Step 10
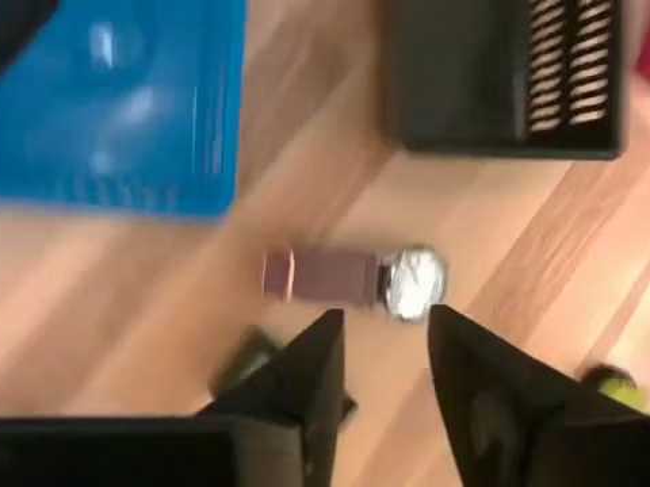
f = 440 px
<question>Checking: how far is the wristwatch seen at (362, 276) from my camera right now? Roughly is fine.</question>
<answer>0.21 m</answer>
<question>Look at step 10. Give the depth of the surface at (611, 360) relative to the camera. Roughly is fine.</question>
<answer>0.27 m</answer>
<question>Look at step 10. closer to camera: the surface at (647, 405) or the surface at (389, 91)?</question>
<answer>The surface at (389, 91)</answer>
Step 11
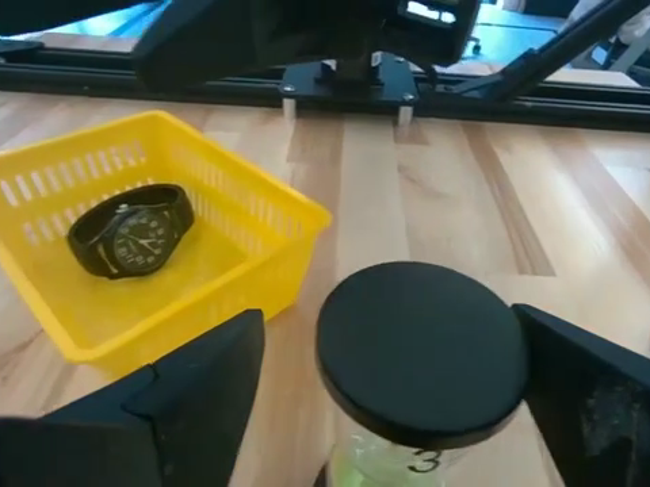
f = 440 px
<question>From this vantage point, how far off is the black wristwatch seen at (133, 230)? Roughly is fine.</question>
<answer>0.23 m</answer>
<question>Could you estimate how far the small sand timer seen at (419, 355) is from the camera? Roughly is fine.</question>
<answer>0.09 m</answer>
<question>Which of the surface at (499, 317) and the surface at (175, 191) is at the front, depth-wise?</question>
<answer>The surface at (499, 317)</answer>
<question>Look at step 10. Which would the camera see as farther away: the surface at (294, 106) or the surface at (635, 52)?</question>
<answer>The surface at (635, 52)</answer>
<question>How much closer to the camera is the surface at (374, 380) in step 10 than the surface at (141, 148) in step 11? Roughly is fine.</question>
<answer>0.04 m</answer>
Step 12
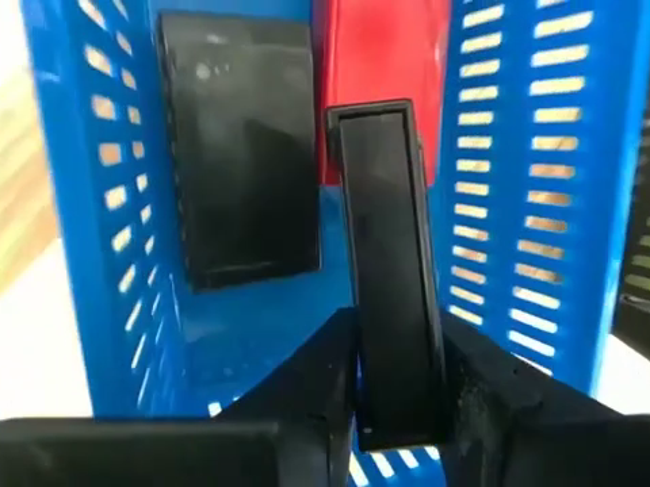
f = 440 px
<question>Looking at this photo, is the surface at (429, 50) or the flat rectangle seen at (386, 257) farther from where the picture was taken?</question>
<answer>The surface at (429, 50)</answer>
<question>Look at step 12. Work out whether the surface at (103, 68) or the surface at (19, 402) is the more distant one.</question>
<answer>The surface at (19, 402)</answer>
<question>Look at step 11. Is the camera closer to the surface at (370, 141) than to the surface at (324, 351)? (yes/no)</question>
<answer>No</answer>
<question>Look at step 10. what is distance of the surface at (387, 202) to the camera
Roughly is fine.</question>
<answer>0.22 m</answer>
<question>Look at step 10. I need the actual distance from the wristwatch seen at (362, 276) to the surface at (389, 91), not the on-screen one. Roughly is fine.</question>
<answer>0.09 m</answer>
